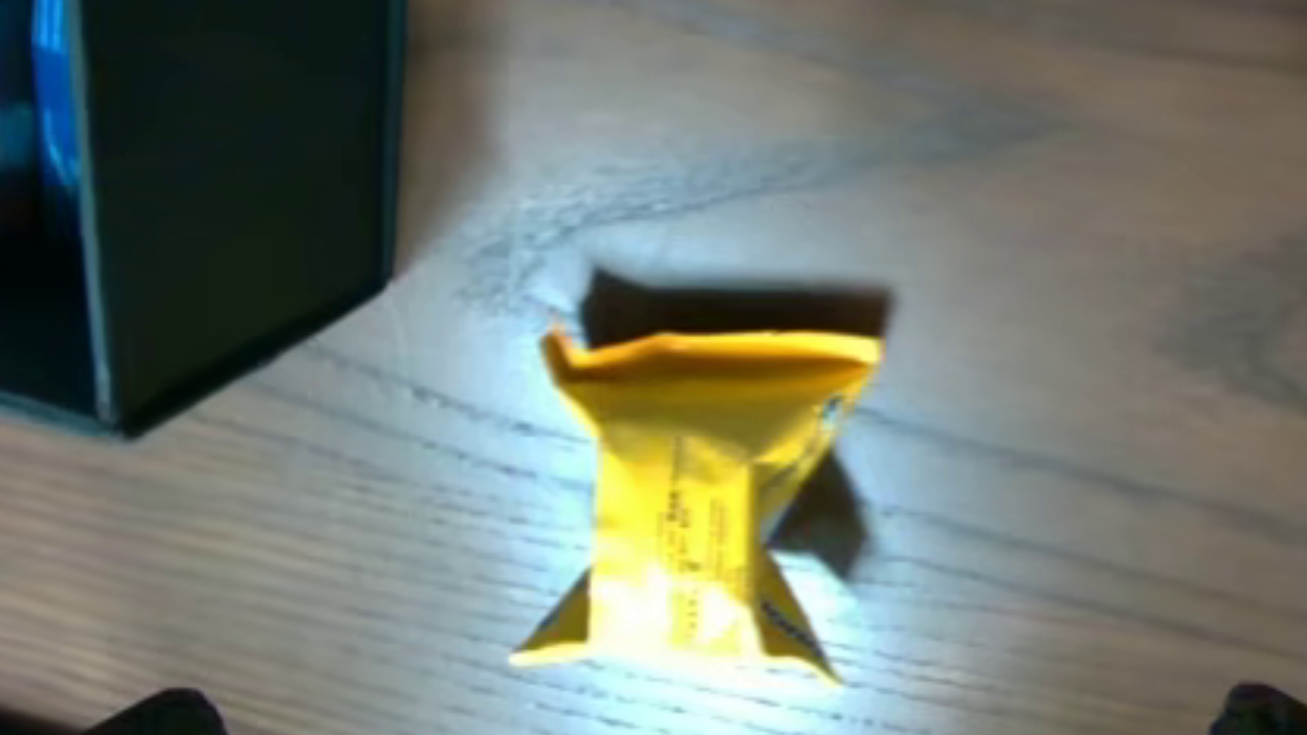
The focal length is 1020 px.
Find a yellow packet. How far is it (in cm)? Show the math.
Pixel: (714, 413)
Edges: (680, 661), (712, 336)
Apparent size = sqrt((712 - 680)^2 + (661 - 336)^2) = 327 px
True size ≈ 6.1 cm
Distance = focal length * true size / apparent size = 1020 * 6.1 / 327 = 19.0 cm
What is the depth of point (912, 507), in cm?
20.9
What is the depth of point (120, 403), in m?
0.14
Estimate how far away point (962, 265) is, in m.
0.19
